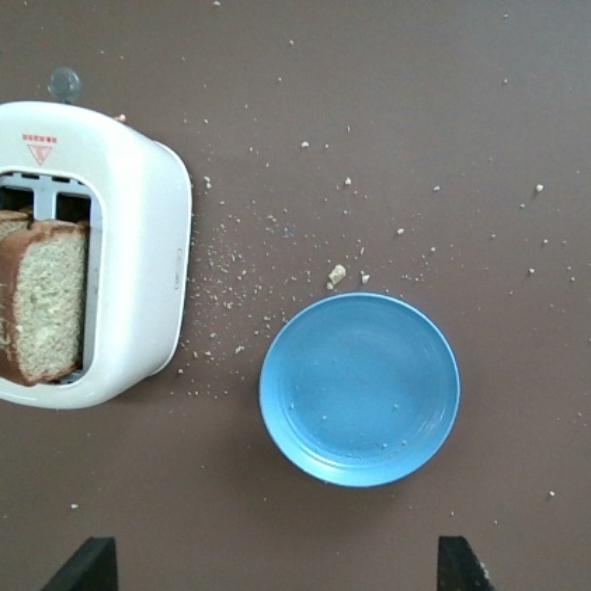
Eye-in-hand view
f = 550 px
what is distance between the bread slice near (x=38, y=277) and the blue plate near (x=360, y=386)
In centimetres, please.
32.0 centimetres.
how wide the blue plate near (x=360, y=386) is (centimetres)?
19.7 centimetres.
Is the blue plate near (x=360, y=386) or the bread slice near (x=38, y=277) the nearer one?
The bread slice.
